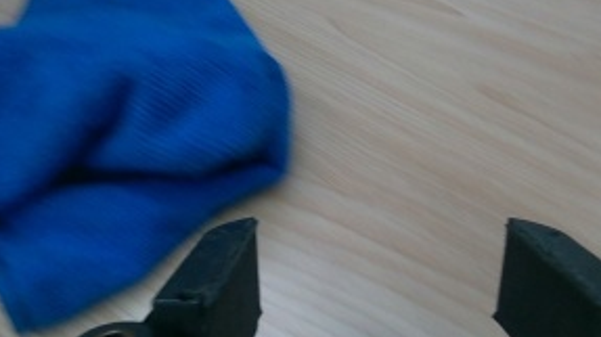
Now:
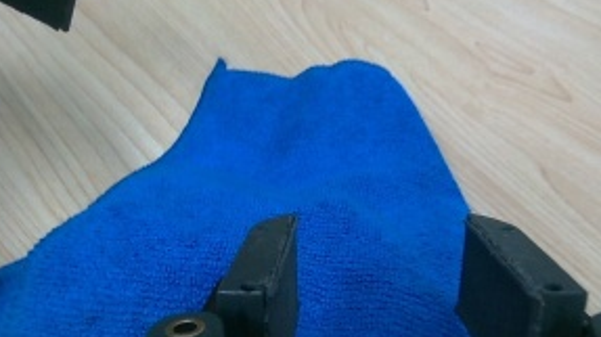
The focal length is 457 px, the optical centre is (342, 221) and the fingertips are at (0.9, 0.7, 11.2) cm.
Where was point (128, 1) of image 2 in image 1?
out of view
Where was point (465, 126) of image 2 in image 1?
[266, 1]
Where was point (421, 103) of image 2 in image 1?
out of view
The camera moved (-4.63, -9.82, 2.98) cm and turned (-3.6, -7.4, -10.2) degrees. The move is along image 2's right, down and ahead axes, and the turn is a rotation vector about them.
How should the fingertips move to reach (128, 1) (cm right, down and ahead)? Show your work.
In image 1: out of view, so can't triangulate
Estimated depth ≈ 27.2 cm
Right of the camera ≈ -12.9 cm
Down from the camera ≈ -13.3 cm
From the fingertips = (right, down, depth) - fingertips = (-12.9, -13.3, 27.2) - (0.9, 0.7, 11.2) = (-13.8, -14.0, 16.0) cm
Between the fingers? no
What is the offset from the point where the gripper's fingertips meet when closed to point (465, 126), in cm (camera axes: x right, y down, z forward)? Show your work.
In image 1: (266, 1)
Lens distortion: small
Without the rotation = (266, 1) rotated by (3.6, 7.4, 10.2) degrees = (367, -39)
Disparity in y = -39 - 126 = -165 px
Pixels from centre = -39 - 221 = -260 px
Depth = (focal length * move down - pixels from centre * move ahead) / disparity = (457 * (-9.82) - (-260) * 2.98) / (-165) = (-4487.74 - (-774.8)) / (-165) = -3712.94 / (-165) = 22.5 cm
Right of the camera = (x - centre x) * depth / focal length = (465 - 342) * 22.5 / 457 = 6.1 cm
Down from the camera = (y - centre y) * depth / focal length = (126 - 221) * 22.5 / 457 = -4.7 cm
From the fingertips = (right, down, depth) - fingertips = (6.1, -4.7, 22.5) - (0.9, 0.7, 11.2) = (5.2, -5.4, 11.3) cm
Between the fingers? no
